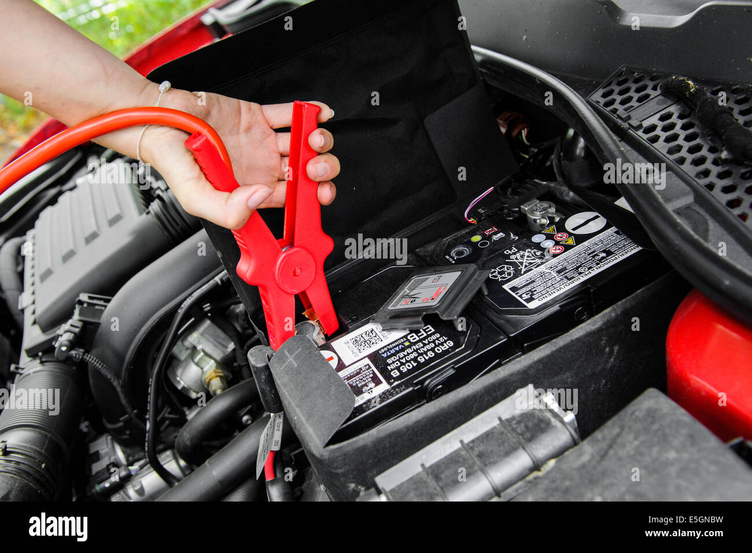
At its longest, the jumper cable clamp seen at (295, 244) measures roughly 171 mm.
